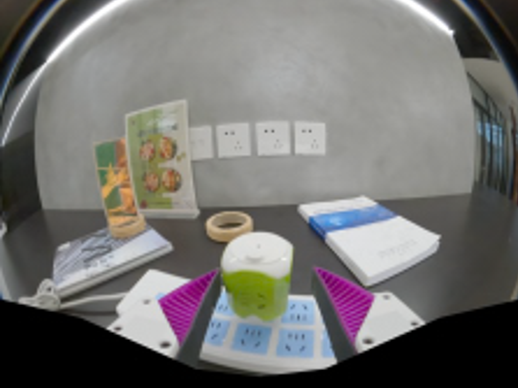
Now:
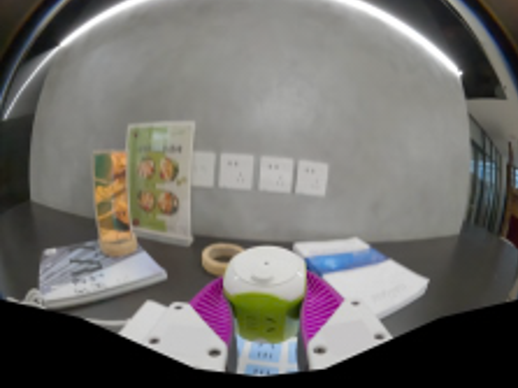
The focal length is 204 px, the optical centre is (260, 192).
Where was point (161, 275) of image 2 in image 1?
[166, 247]
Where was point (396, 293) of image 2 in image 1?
[404, 249]
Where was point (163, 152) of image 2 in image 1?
[161, 132]
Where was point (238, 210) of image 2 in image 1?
[240, 178]
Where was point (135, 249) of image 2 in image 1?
[143, 228]
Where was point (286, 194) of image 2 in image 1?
[286, 156]
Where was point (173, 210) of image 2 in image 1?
[176, 186]
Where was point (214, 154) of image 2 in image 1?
[210, 127]
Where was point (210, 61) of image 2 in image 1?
[195, 42]
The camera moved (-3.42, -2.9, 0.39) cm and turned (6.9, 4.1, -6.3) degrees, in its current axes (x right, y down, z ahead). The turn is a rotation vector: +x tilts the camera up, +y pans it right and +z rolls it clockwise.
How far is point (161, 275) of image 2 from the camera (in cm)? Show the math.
In image 1: (166, 247)
Lens distortion: too large to triangulate
Depth by eye ≈ 33.3 cm
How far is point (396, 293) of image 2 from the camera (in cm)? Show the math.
In image 1: (404, 249)
Lens distortion: too large to triangulate
Depth by eye ≈ 28.6 cm
